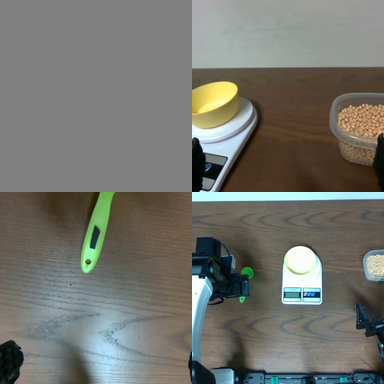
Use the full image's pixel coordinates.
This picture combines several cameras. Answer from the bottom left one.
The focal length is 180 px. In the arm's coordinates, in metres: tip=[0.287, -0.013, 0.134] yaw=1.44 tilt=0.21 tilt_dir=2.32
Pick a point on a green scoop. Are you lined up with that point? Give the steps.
Green scoop: pixel (97, 229)
Going straight down, the gripper lands at: (91, 283)
Offset right in the picture: about 0.006 m
Offset up in the picture: about 0.066 m
Picture right, in the arm's axes = (cos(yaw), sin(yaw)) = (cos(1.44), sin(1.44)) = (0.130, 0.991)
Picture up, in the arm's axes = (-sin(yaw), cos(yaw)) = (-0.991, 0.130)
Move = offset right * picture right + offset up * picture up = 0.006 * (0.130, 0.991) + 0.066 * (-0.991, 0.130) = (-0.065, 0.015) m
Goal = tip + move = (0.287, -0.013) + (-0.065, 0.015) = (0.222, 0.002) m
Distance to move = sqrt((-0.065)^2 + 0.015^2) = 0.067 m
Lined up (within 0.02 m)? 0.067 >= 0.02, so no
